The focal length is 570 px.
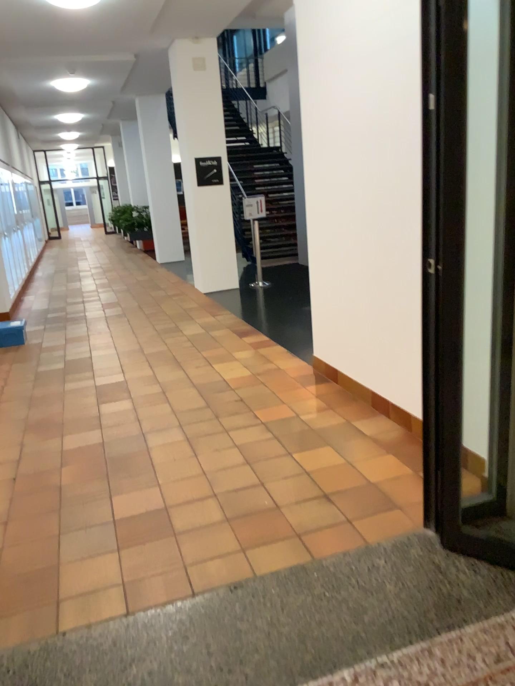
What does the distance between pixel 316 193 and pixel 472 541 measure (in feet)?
8.83

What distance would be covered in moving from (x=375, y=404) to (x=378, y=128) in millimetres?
1764

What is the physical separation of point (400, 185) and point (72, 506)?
7.99 feet

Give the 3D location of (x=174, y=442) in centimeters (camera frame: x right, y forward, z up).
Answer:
(-52, 359, -67)

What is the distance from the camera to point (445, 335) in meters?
2.15

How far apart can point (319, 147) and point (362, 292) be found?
109 cm

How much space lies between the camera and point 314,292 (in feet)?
14.6

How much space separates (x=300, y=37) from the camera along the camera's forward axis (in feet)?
13.2

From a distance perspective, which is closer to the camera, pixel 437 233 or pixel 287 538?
pixel 437 233

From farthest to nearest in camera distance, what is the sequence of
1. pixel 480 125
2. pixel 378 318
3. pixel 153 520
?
pixel 378 318 > pixel 153 520 > pixel 480 125

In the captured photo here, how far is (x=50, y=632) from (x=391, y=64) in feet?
10.1

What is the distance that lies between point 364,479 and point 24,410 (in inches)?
110

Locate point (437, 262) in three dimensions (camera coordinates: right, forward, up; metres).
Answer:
(0.66, 2.08, 0.27)

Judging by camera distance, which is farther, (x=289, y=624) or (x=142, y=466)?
(x=142, y=466)

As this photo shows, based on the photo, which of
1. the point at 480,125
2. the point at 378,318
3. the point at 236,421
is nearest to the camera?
the point at 480,125

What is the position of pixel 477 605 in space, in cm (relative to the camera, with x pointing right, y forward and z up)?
(79, 202, -96)

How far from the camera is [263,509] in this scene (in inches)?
107

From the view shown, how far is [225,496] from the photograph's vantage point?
2879 mm

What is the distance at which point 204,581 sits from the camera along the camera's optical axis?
226 centimetres

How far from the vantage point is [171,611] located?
211cm

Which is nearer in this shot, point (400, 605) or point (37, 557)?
point (400, 605)

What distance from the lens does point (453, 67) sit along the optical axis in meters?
1.86

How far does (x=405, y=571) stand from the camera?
7.27 feet
